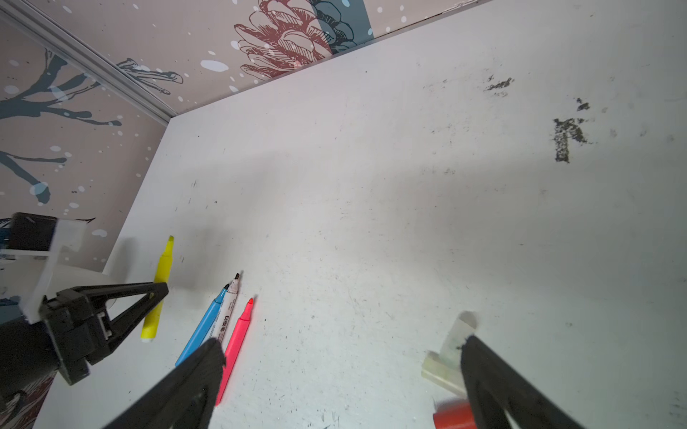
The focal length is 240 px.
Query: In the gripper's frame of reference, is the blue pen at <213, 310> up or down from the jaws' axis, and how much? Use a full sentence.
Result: The up/down move of the end effector in its own frame that lines it up with the blue pen at <213, 310> is 17.9 centimeters down.
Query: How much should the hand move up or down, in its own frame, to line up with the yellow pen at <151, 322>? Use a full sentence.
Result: The up/down offset of the yellow pen at <151, 322> from the tool axis, in the tool frame, is 16.0 centimeters down.
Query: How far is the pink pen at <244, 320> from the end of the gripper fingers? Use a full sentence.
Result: The distance from the fingertips to the pink pen at <244, 320> is 26.2 centimeters.
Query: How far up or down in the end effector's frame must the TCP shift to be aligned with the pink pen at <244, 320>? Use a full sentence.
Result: The up/down offset of the pink pen at <244, 320> from the tool axis, in the gripper frame, is 16.8 centimeters down.
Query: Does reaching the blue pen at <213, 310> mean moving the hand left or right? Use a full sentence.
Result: Relative to my fingers, the blue pen at <213, 310> is on my left.
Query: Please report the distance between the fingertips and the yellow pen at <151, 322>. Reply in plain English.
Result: Distance from the fingertips to the yellow pen at <151, 322>: 32.2 centimeters.
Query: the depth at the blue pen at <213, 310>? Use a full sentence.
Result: The blue pen at <213, 310> lies at roughly 33.9 centimeters from the camera.
